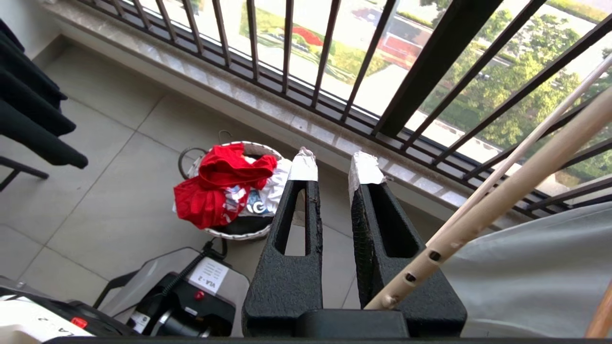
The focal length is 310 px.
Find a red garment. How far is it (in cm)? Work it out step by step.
Position in the image: (226, 171)
Edges: (201, 162), (244, 204)
Span in pixels = sqrt((244 - 201)**2 + (204 - 162)**2) = 60 px
Actual span ~ 19.6 cm
Depth = focal length * actual span / span in pixels = 310 * 19.6 / 60 = 101.3 cm
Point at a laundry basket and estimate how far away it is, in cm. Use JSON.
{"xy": [256, 149], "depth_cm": 117.2}
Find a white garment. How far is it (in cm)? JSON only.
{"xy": [530, 274], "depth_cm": 58.4}
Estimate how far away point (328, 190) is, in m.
1.437
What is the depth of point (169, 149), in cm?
147.5
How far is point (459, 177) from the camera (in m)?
1.164
